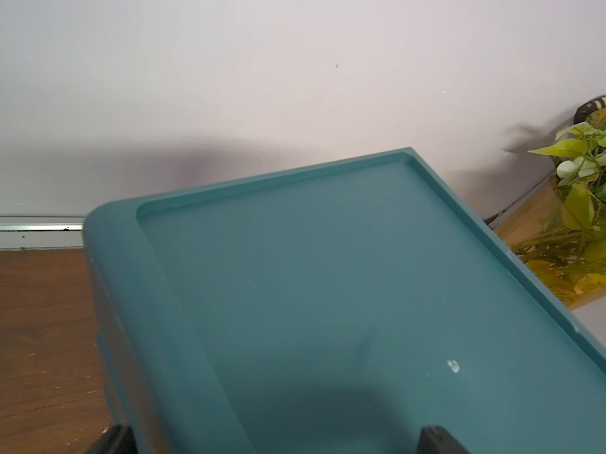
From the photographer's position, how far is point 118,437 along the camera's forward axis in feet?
0.249

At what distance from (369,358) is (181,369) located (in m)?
0.064

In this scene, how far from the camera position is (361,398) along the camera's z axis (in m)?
0.101

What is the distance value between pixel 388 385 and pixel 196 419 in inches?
2.53

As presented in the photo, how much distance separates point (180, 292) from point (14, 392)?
0.787ft

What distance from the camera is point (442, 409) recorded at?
0.111 metres

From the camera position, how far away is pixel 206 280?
0.348 ft

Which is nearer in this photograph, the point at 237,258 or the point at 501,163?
the point at 237,258

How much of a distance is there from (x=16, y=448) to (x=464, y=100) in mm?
519

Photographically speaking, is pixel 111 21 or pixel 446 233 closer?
pixel 446 233

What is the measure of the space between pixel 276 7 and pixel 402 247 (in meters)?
0.204

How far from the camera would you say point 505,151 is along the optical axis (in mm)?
508

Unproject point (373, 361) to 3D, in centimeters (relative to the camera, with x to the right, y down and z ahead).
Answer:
(2.4, 4.3, 11.2)

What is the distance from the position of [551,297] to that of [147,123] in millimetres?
311

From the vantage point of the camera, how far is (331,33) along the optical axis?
11.17 inches

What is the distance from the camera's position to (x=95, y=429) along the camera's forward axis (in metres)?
0.234

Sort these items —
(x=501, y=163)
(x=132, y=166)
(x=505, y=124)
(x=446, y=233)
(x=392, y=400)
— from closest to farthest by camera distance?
(x=392, y=400) < (x=446, y=233) < (x=132, y=166) < (x=505, y=124) < (x=501, y=163)

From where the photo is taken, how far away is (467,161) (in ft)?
1.631

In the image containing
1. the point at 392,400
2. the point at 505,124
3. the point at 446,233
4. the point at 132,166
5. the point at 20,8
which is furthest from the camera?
the point at 505,124

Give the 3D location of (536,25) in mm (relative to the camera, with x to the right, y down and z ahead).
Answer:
(234, -190, 354)

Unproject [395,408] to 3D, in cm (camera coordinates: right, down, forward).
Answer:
(2.9, 5.4, 10.4)

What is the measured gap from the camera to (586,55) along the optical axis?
412 millimetres

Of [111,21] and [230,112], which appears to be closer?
[111,21]
